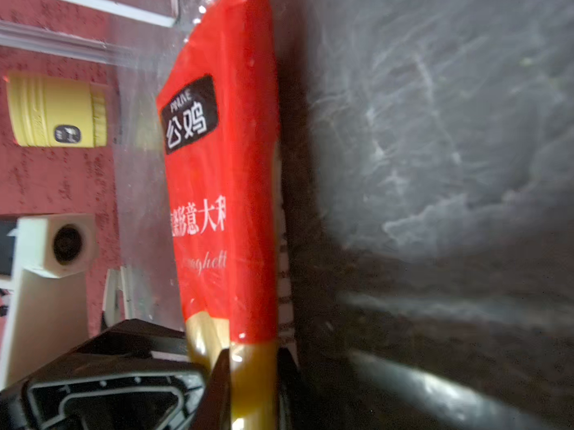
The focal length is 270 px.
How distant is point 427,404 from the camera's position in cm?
7.3

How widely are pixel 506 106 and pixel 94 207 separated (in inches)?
31.11

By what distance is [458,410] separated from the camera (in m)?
0.068

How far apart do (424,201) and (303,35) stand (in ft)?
0.218

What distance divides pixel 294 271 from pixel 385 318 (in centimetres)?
3.8

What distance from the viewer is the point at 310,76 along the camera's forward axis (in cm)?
9.4

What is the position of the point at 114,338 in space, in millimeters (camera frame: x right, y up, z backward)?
(-104, -70, -153)

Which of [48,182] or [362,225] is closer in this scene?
[362,225]

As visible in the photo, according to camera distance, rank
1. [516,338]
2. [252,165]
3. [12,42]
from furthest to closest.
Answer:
[12,42]
[252,165]
[516,338]

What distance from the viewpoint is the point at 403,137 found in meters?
0.072

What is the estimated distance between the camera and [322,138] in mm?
93

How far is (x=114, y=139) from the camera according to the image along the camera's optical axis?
1.588 feet

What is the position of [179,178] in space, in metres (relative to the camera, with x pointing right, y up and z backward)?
(-0.047, 0.015, -0.113)

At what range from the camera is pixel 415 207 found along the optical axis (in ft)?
0.234

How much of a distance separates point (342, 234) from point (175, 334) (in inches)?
4.63

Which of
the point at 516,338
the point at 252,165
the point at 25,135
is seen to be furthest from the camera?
the point at 25,135

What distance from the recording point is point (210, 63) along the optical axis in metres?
0.090

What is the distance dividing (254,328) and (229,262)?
0.74 inches

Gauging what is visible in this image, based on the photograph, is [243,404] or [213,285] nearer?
[243,404]

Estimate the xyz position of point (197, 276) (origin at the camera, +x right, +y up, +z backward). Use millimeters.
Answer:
(-37, -24, -109)

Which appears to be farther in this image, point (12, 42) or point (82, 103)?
point (12, 42)

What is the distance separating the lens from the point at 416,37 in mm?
67

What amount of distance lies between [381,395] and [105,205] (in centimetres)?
76.3
